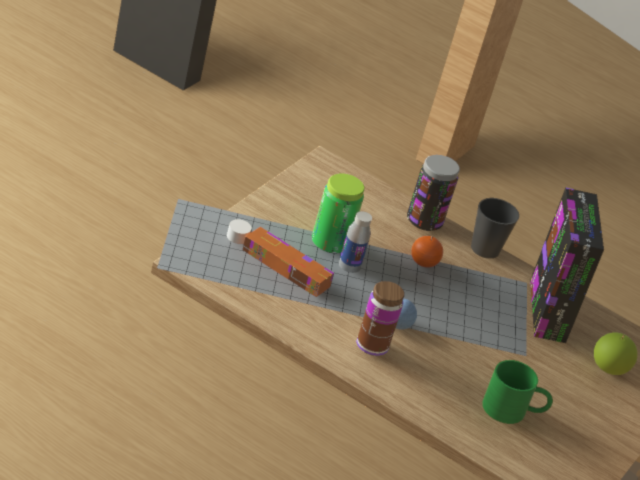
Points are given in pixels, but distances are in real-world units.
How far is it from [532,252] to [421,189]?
122.6 centimetres

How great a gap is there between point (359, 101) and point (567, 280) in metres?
1.878

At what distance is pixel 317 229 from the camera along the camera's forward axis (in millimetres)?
3166

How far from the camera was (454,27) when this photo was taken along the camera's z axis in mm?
5276

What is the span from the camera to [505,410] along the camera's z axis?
2.892 meters

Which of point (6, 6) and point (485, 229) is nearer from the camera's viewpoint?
point (485, 229)

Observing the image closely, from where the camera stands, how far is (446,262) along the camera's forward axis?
323.8cm

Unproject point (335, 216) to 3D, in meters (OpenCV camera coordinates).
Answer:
(0.029, -0.044, 3.122)

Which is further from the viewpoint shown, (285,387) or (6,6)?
(6,6)

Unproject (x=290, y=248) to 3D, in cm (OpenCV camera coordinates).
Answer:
(-5.5, 1.6, 310.8)

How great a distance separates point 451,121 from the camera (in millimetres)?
4515

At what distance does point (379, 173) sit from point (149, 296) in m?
0.887

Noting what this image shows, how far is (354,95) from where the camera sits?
4835 millimetres

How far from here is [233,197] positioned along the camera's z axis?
14.181 ft

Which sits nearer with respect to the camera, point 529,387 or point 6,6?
point 529,387

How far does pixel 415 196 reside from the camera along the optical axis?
10.749 feet

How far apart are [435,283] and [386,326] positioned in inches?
11.03

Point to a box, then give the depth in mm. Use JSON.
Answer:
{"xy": [566, 265], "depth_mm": 3009}
